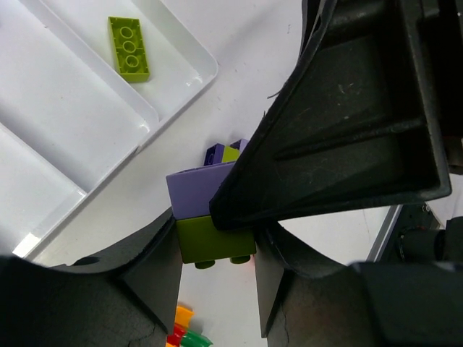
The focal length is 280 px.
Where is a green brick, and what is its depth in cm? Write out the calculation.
Position in the image: (131, 63)
Edge pixels: (124, 18), (134, 81)
Apparent size = √((134 − 124)² + (81 − 18)²) = 64 px
Actual size ≈ 6.8 cm
Depth = focal length × actual size ÷ apparent size = 280 × 6.8 ÷ 64 = 29.8 cm
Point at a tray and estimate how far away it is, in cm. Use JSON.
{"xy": [74, 121], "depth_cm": 28.1}
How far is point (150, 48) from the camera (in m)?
0.329
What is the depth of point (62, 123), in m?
0.275
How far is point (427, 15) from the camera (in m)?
0.079
